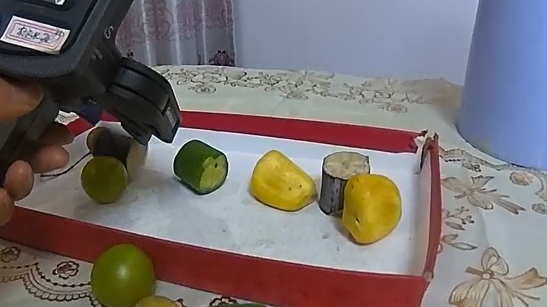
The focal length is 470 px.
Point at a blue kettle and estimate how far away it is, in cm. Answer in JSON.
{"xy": [539, 48], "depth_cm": 33.2}
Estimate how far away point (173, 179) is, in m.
0.377
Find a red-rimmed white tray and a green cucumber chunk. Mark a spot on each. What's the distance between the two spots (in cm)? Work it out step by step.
Red-rimmed white tray: pixel (285, 283), depth ≈ 23.3 cm
Green cucumber chunk: pixel (202, 167), depth ≈ 33.9 cm
Gap across the image ≈ 7.9 cm
Depth gap = 33.9 - 23.3 = 10.6 cm
Distance = √(gap across the image² + depth gap²) = √(7.9² + 10.6²) = 13.2 cm
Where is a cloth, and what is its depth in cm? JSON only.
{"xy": [539, 257], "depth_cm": 25.9}
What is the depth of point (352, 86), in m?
0.592
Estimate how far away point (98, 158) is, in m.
0.344
